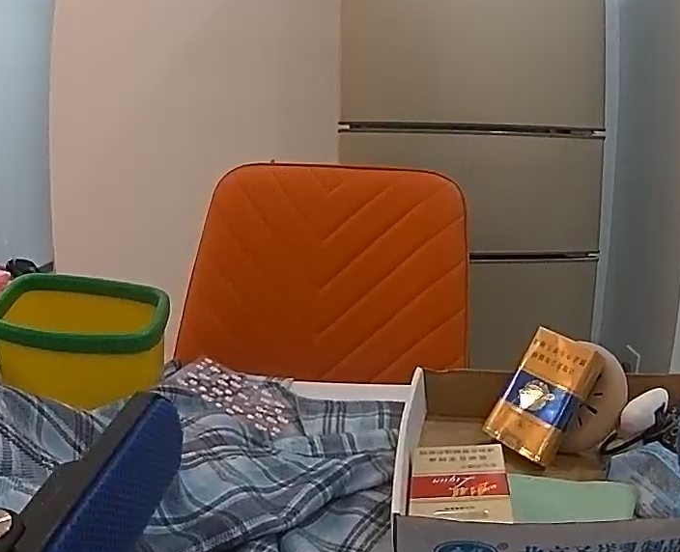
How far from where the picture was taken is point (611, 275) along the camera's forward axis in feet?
5.21

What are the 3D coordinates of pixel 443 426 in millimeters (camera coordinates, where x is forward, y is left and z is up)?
(427, -75, -112)

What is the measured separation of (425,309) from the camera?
0.68m

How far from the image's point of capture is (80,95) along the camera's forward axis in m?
1.59

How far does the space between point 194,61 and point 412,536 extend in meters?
1.53

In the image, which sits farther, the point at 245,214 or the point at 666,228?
the point at 666,228

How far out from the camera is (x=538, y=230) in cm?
109.7

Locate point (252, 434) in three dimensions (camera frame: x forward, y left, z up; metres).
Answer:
(0.398, 0.062, -0.109)

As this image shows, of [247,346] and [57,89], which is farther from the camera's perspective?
[57,89]

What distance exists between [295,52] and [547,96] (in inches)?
29.91

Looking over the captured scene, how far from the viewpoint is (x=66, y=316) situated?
1.484 feet

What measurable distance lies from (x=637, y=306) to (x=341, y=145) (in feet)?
2.96

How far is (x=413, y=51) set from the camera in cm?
103.2

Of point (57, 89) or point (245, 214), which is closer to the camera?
point (245, 214)

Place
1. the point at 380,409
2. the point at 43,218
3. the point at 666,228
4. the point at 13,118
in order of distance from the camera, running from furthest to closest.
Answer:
the point at 43,218
the point at 13,118
the point at 666,228
the point at 380,409

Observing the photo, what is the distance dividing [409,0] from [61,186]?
47.15 inches

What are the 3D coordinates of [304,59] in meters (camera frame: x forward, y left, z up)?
(1.528, 0.106, 0.580)

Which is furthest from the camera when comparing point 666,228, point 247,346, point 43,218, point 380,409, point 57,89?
point 43,218

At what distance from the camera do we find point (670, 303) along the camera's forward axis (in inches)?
48.41

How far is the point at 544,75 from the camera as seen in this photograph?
3.368 feet

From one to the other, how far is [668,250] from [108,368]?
4.175 ft

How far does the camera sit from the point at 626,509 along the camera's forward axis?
0.30 meters

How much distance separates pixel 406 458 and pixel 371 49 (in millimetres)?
873
